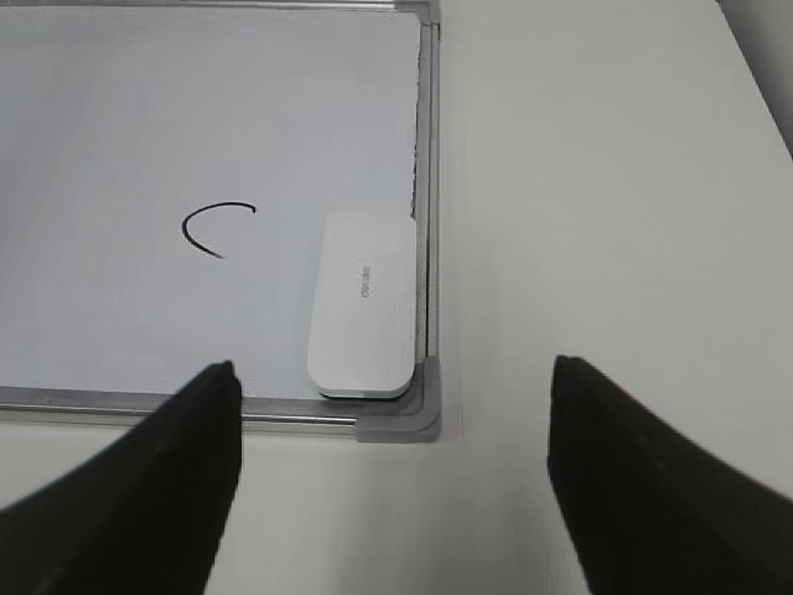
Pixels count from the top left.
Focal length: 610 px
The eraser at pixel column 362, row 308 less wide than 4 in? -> yep
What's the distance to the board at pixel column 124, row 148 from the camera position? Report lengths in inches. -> about 19.5 in
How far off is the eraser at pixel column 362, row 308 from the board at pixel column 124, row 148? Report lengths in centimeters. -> about 25.9 cm
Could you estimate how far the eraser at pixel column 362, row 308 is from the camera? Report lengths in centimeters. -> about 38.3 cm
